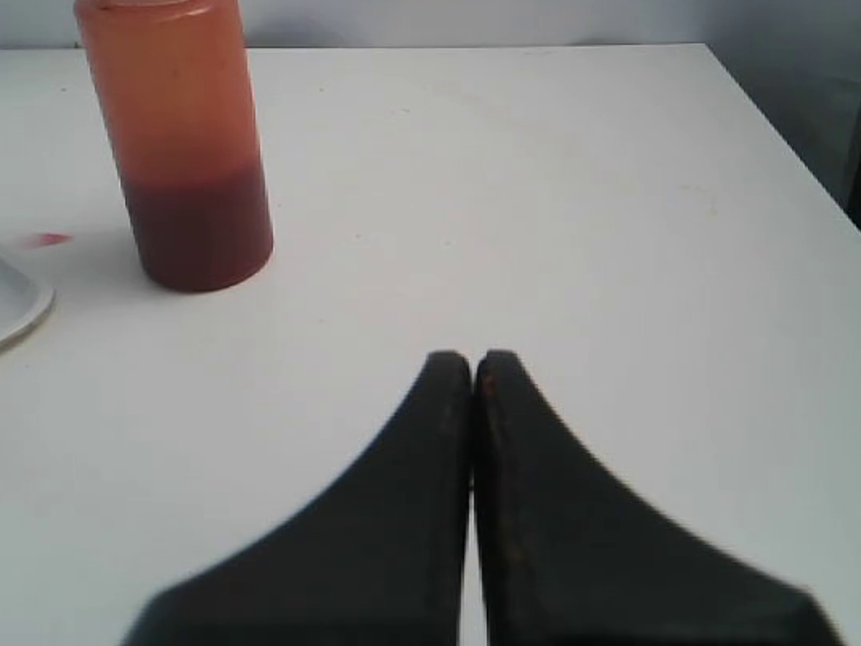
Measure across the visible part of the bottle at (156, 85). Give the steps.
Physical size ≈ 6.9 cm
Opposite edges: (98, 101), (247, 62)
Size in pixels = √((247 − 98)² + (101 − 62)²) = 154 px
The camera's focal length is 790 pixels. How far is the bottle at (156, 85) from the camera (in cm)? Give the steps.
Distance = focal length × physical size ÷ size in pixels = 790 × 6.9 ÷ 154 = 35.4 cm
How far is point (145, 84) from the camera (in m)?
0.35
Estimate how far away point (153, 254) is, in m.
0.41
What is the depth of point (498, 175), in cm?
51.9
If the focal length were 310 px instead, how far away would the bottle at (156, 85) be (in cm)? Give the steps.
Distance = focal length × physical size ÷ size in pixels = 310 × 6.9 ÷ 154 = 13.9 cm
